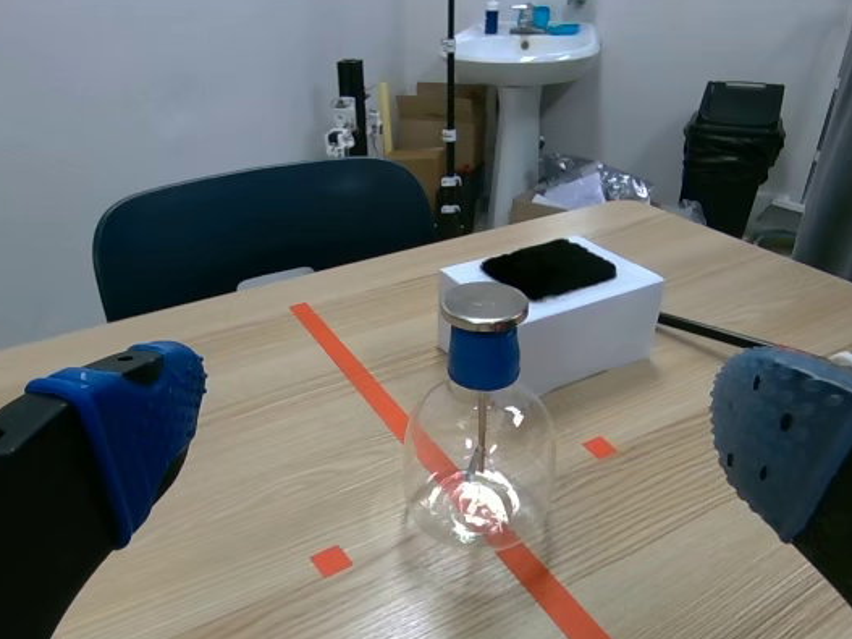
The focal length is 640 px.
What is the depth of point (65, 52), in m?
1.212
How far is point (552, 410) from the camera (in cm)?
51.5
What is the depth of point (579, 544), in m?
0.400
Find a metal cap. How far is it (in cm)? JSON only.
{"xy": [485, 306], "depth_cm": 33.7}
